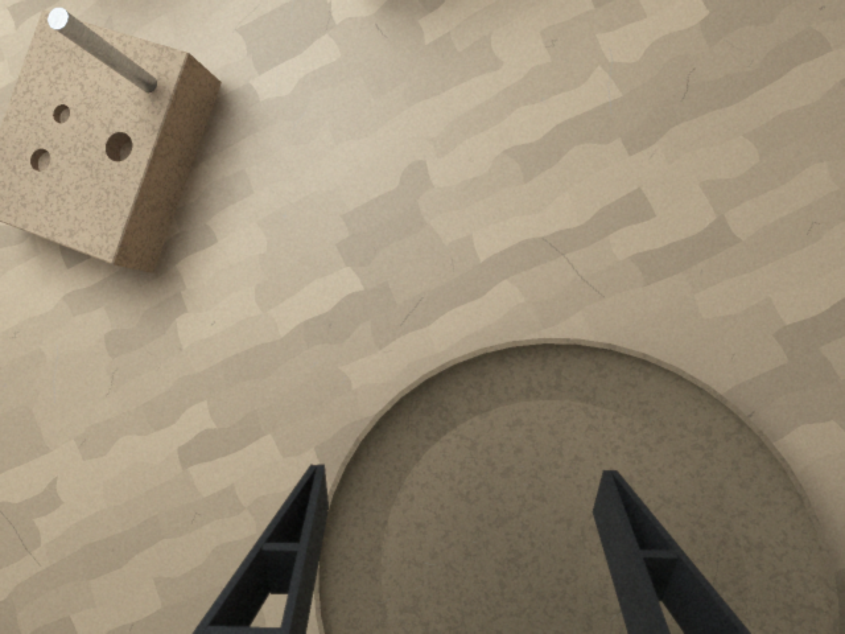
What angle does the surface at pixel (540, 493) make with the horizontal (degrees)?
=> 0
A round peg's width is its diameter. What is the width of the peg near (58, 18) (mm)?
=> 6
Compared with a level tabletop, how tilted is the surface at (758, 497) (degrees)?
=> 24
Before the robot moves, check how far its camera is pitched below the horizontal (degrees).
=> 80
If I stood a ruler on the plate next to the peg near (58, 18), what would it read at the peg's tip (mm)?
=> 38
